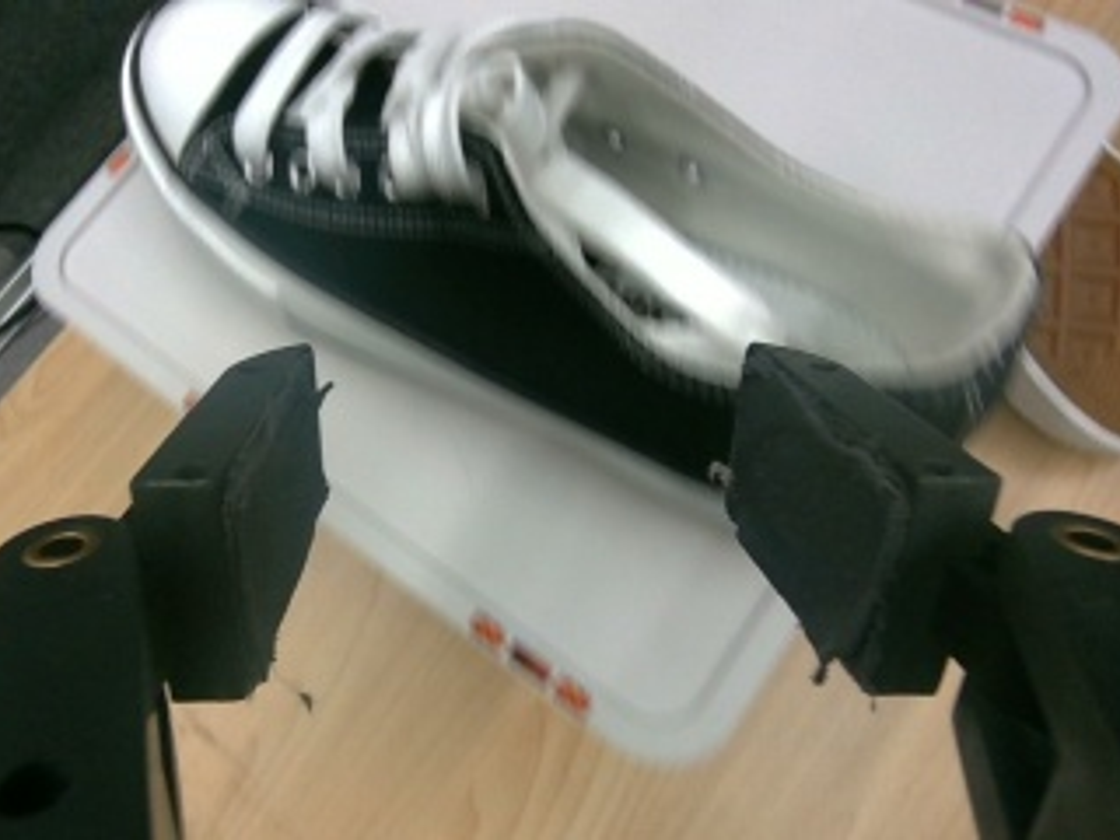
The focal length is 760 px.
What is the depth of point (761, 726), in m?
0.34
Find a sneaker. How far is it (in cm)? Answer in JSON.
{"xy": [491, 183], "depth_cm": 17.1}
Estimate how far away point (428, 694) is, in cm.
36.0
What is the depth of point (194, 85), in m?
0.22
